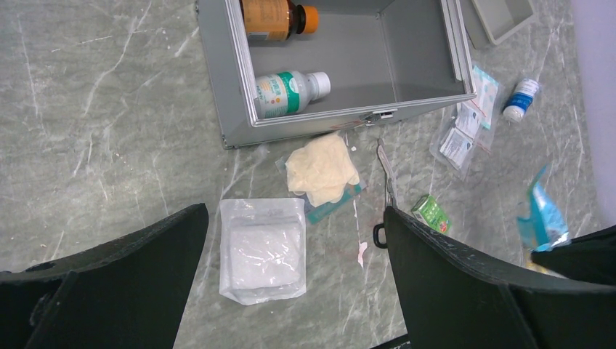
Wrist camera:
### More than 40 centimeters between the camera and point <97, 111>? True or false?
False.

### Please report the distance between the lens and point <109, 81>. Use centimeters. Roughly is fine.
~29 centimeters.

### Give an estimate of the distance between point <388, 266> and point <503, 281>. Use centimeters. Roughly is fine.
~37 centimeters.

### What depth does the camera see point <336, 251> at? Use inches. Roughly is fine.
~15 inches.

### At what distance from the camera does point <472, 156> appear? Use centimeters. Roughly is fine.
~50 centimeters.

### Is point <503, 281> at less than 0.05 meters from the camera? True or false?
False.

